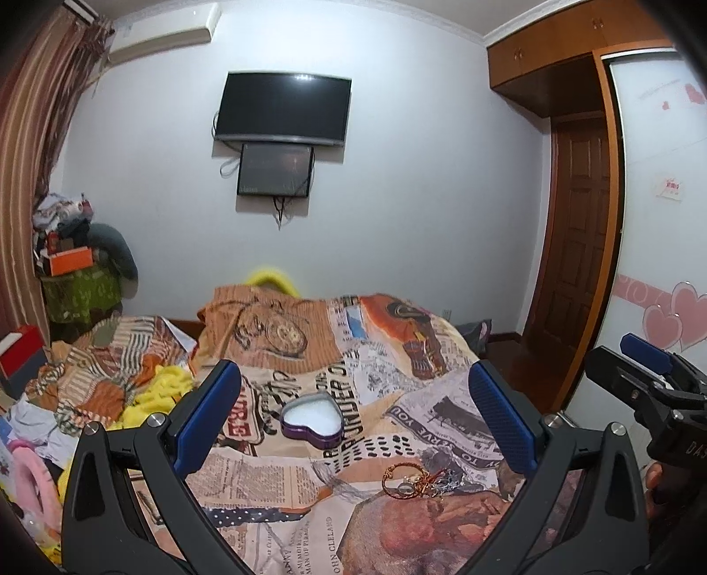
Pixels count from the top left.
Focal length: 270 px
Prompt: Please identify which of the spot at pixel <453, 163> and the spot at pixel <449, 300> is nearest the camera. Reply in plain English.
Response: The spot at pixel <453, 163>, it seems.

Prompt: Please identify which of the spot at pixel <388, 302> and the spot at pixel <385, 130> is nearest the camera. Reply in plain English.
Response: The spot at pixel <388, 302>, it seems.

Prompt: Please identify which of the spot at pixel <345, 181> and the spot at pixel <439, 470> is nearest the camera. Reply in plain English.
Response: The spot at pixel <439, 470>, it seems.

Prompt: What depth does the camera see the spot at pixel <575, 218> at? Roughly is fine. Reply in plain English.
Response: It's 1.5 metres away.

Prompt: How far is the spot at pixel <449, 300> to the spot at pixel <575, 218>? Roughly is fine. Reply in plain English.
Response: Estimated: 1.2 metres.

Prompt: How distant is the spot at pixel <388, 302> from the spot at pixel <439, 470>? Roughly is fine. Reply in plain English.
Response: Roughly 0.7 metres.

